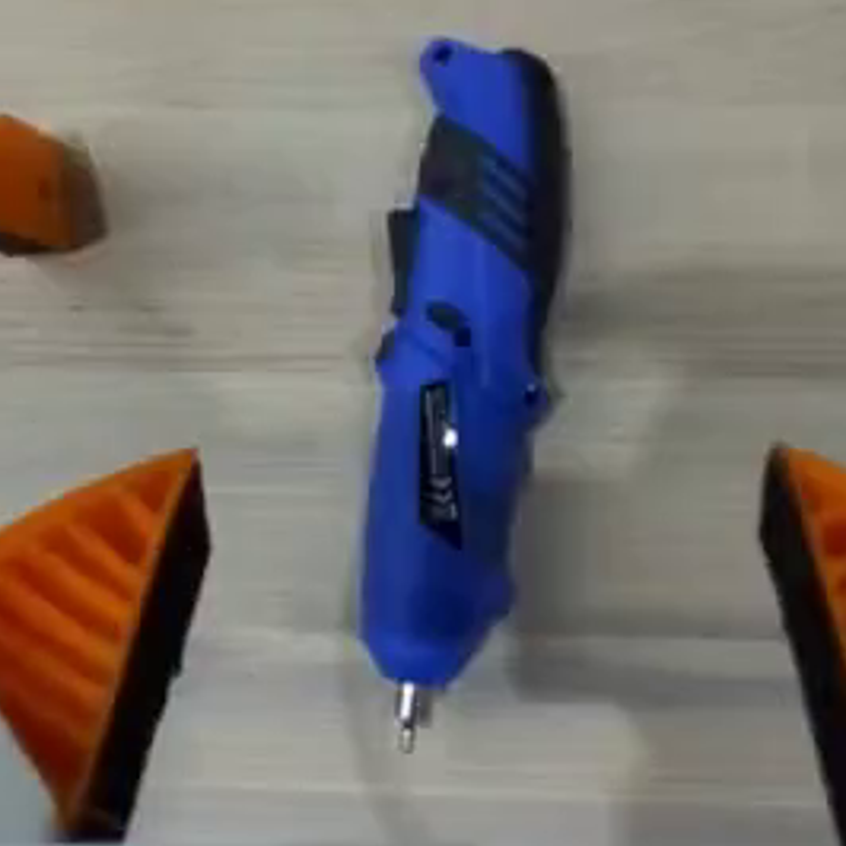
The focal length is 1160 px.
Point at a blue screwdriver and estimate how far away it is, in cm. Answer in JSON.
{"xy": [462, 341], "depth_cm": 35.6}
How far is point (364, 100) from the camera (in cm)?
39.5
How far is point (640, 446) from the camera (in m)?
0.393
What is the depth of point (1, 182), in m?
0.343
